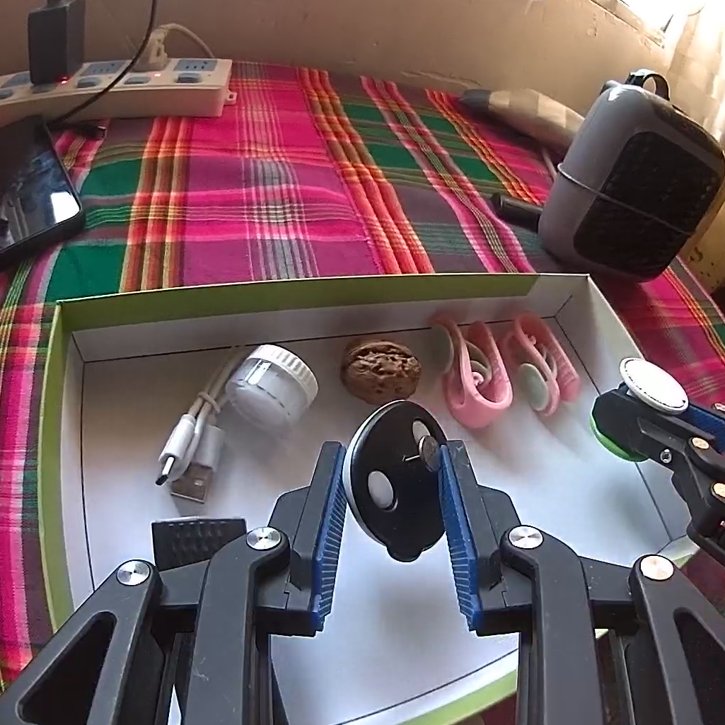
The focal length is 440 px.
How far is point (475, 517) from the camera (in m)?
0.086
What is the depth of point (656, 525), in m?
0.173
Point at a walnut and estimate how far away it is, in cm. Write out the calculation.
Position in the image: (378, 369)
Edges: (342, 362), (418, 382)
Span in pixels = √((418 − 342)² + (382 − 362)²) = 79 px
True span ≈ 2.9 cm
Distance = focal length × true span ÷ span in pixels = 440 × 2.9 ÷ 79 = 16.2 cm
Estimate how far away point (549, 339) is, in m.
0.200
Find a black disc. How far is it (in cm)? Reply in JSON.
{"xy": [401, 516], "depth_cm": 11.0}
